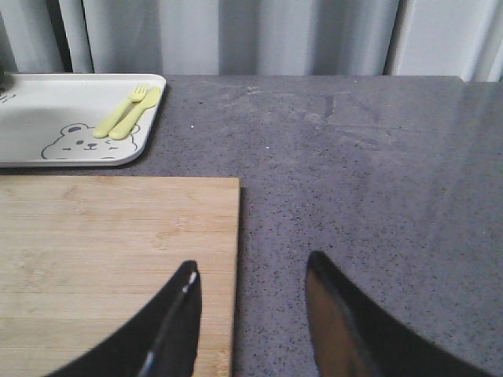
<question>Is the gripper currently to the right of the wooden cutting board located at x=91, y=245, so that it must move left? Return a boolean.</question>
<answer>true</answer>
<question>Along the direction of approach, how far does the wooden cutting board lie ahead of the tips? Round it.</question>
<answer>around 20 cm</answer>
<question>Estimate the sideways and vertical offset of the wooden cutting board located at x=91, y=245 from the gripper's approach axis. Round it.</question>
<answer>left 14 cm, down 10 cm</answer>
